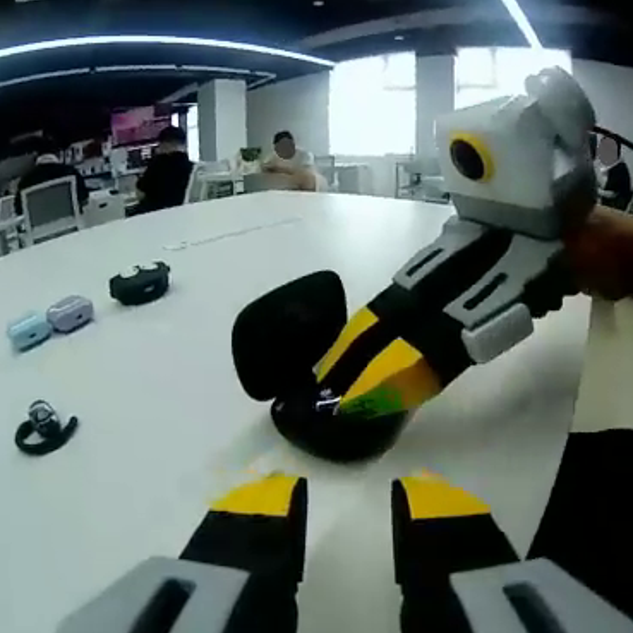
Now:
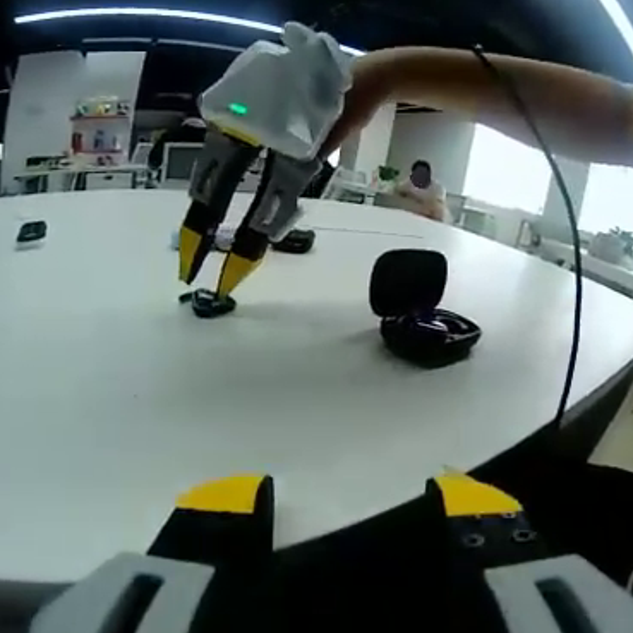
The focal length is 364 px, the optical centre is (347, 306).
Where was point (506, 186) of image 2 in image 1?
[373, 133]
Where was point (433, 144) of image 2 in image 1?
[290, 110]
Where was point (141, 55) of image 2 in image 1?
out of view
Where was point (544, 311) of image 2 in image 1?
hidden
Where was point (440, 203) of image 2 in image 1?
[309, 169]
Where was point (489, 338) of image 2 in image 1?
hidden
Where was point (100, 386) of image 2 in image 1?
out of view
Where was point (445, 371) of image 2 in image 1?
[387, 458]
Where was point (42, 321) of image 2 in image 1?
out of view
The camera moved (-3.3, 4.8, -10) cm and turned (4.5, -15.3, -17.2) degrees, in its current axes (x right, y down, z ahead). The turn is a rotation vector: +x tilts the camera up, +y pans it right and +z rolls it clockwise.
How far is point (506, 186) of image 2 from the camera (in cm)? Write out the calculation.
Same point in image 1: (373, 133)
Lens distortion: too large to triangulate
Depth ≈ 489.9 cm
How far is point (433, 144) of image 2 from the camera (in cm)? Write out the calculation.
Same point in image 1: (290, 110)
Lens distortion: too large to triangulate
Depth ≈ 578.0 cm
